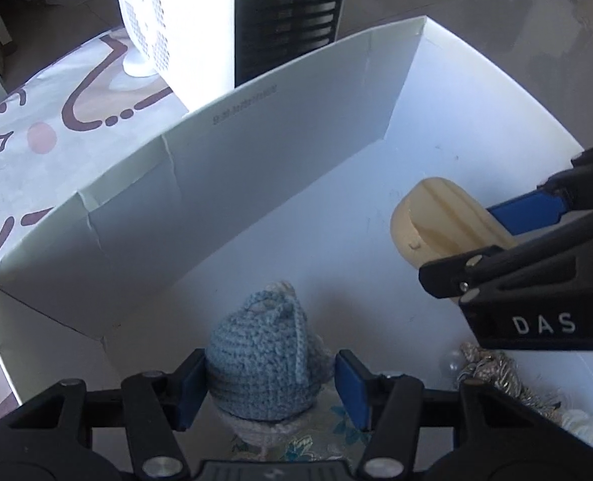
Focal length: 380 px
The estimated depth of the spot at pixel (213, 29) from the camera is 17.3 centimeters.
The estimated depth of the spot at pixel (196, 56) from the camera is 20.3 centimeters.
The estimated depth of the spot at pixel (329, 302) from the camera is 22.8 centimeters.
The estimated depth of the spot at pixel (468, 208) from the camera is 16.9 centimeters.
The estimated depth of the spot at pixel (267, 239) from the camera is 24.2 centimeters.
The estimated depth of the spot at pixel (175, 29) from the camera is 20.3 centimeters.
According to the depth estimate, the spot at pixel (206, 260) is 23.1 centimeters from the camera.
